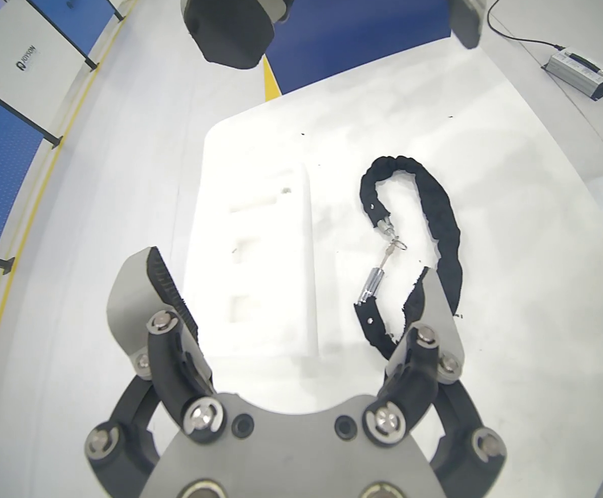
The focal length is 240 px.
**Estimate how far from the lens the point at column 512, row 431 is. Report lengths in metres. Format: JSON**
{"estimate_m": 0.223}

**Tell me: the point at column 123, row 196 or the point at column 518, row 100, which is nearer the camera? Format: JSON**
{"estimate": "point at column 518, row 100"}

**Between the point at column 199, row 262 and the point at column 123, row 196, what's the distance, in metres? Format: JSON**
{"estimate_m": 1.692}

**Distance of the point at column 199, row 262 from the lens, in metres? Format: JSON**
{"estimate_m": 0.389}

